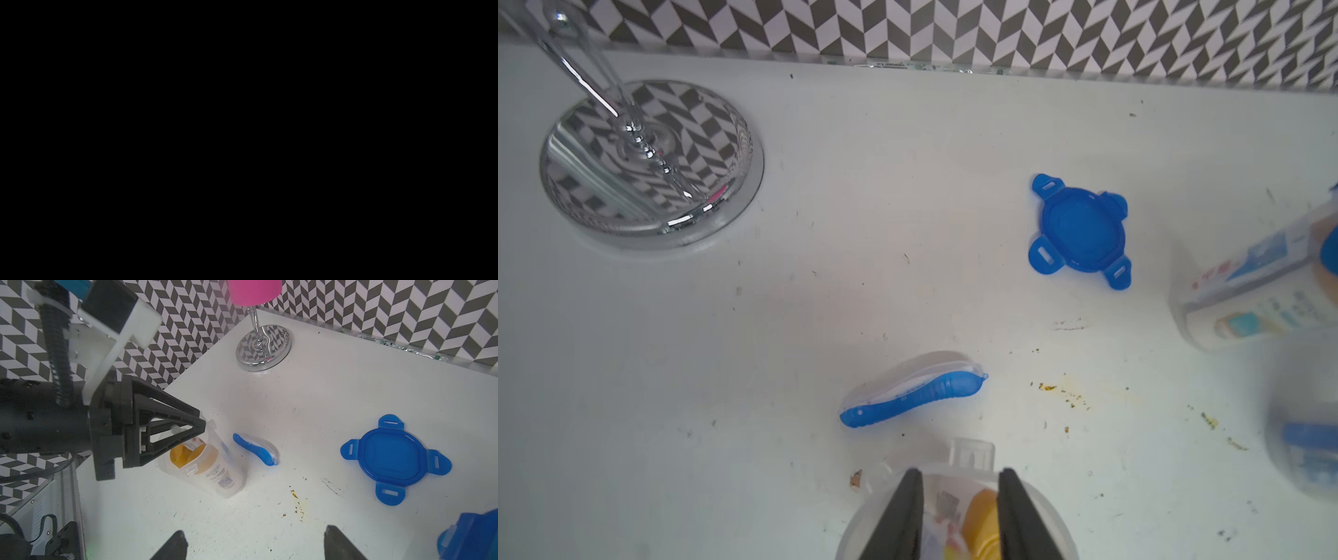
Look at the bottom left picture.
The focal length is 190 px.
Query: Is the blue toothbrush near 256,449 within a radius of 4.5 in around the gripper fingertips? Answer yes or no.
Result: No.
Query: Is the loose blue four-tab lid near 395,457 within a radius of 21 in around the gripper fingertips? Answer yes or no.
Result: Yes.
